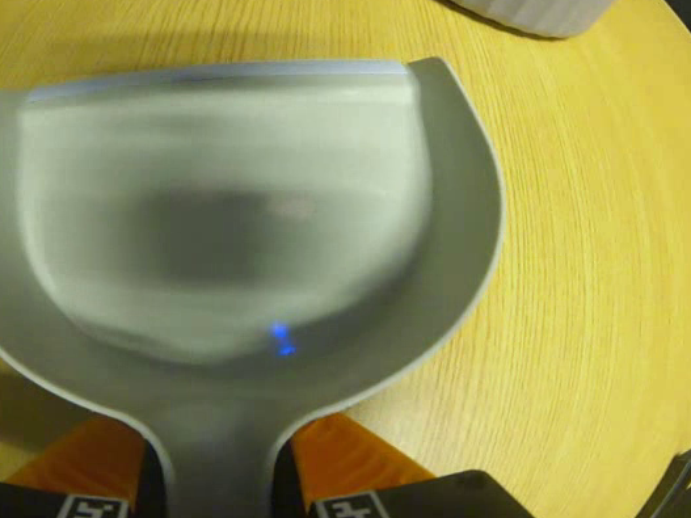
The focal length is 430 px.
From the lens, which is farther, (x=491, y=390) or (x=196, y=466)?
(x=491, y=390)

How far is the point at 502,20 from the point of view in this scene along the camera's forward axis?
205 mm

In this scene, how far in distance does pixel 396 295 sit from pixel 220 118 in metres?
0.105

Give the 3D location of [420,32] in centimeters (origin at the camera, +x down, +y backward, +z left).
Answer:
(-13.7, -20.1, -5.1)

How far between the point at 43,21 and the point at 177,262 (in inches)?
7.30

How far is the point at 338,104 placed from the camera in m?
0.165

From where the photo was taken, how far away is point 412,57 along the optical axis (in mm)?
193

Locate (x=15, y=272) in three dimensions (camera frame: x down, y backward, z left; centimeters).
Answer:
(1.0, -12.2, 12.2)

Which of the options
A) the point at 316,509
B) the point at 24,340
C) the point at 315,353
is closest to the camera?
the point at 316,509

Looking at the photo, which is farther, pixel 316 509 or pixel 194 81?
pixel 194 81

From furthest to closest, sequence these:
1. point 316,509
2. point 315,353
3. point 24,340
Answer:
point 315,353, point 24,340, point 316,509

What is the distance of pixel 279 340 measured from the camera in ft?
0.477

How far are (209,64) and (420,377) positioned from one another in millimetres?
167

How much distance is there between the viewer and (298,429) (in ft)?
0.370

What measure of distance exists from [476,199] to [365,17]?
0.450 ft

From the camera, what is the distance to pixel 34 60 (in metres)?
0.148

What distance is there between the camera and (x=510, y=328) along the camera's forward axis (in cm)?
16.5

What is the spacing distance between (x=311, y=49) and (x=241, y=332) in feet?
0.498

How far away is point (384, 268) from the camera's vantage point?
158mm

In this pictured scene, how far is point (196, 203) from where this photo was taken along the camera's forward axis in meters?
0.150

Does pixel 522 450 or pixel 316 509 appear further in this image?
pixel 522 450

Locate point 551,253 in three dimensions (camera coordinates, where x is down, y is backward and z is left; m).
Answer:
(0.000, -0.178, -0.097)

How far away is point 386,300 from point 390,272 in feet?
0.041
